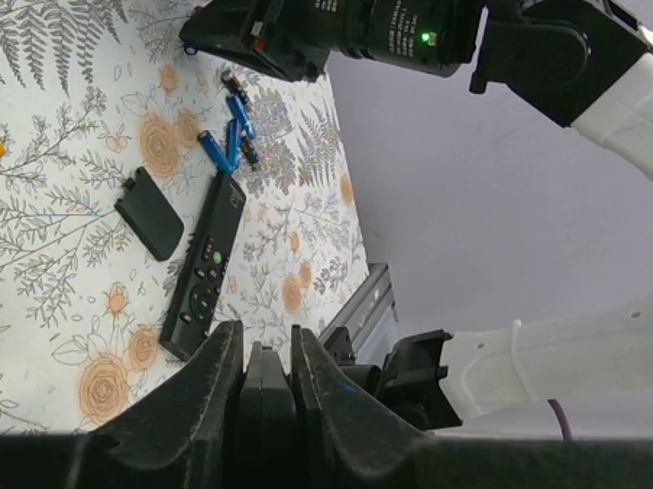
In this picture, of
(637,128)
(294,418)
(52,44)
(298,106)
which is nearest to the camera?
(294,418)

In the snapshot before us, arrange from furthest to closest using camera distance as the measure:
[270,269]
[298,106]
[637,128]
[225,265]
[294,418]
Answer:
[298,106] > [270,269] > [225,265] > [637,128] > [294,418]

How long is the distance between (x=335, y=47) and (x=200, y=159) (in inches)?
5.32

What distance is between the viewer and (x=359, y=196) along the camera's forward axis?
80.8cm

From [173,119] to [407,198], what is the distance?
0.437m

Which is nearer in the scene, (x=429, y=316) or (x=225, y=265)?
(x=225, y=265)

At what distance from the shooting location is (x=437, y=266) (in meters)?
0.811

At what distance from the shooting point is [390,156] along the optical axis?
0.776m

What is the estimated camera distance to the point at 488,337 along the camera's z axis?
1.667 feet

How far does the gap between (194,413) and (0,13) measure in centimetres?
29.1

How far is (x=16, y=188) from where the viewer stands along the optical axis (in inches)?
11.14

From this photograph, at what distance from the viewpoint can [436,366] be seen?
50.4 centimetres

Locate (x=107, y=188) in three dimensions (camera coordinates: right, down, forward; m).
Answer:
(-0.136, -0.035, 0.344)

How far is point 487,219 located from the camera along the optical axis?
764 millimetres

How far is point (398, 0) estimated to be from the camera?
34.3 cm

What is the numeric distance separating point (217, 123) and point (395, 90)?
0.340 metres

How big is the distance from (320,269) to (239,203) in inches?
7.70

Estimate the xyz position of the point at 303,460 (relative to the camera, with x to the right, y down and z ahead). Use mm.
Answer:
(-3, 30, 79)

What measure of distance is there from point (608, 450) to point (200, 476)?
0.133 feet

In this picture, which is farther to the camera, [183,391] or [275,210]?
[275,210]

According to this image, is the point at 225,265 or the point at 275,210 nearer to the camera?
the point at 225,265

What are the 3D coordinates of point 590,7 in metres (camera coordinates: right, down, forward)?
(0.136, -0.122, 0.311)

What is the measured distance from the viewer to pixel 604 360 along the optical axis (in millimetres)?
449
